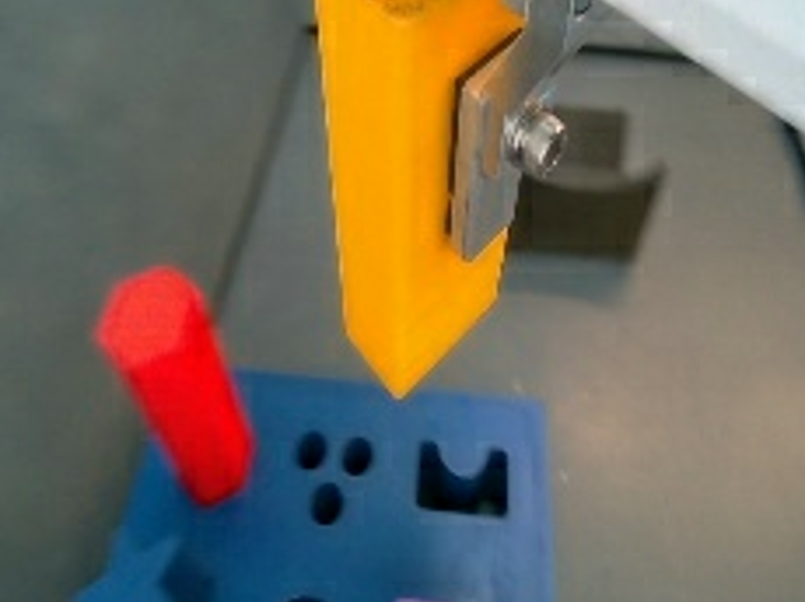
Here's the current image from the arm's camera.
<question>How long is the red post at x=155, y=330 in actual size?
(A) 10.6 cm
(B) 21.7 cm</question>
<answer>(A) 10.6 cm</answer>
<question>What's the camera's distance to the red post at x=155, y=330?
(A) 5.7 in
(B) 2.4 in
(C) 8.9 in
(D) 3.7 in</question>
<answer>(C) 8.9 in</answer>
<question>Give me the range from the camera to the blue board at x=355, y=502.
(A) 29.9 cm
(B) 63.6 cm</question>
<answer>(A) 29.9 cm</answer>
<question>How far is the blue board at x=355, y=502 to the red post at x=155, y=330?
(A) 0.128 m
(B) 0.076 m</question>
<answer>(A) 0.128 m</answer>
